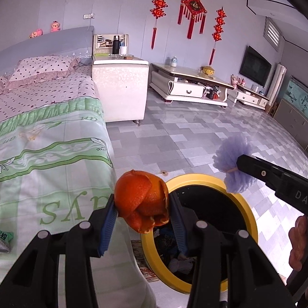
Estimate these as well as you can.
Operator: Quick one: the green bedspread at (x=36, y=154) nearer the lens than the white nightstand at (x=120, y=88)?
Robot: yep
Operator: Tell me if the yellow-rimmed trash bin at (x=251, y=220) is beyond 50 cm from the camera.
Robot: nope
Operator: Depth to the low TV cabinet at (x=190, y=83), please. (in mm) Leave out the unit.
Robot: 1858
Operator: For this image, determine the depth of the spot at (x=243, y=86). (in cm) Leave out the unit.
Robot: 281.0
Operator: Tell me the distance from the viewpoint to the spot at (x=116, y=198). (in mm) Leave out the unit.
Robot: 100
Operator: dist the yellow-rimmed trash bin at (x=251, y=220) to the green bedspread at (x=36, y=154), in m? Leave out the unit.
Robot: 0.604
